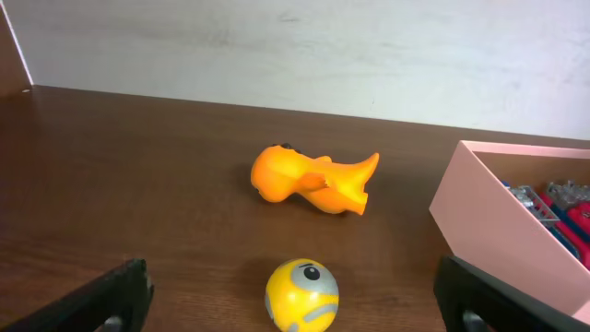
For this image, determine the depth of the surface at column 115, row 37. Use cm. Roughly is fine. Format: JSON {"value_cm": 56}
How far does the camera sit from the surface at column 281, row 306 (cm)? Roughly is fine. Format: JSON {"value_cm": 21}
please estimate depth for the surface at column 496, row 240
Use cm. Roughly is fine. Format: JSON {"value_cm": 27}
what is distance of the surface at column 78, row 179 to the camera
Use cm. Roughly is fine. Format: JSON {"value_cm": 37}
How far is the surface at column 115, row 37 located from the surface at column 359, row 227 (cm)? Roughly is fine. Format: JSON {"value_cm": 56}
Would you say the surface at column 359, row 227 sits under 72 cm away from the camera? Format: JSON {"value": true}
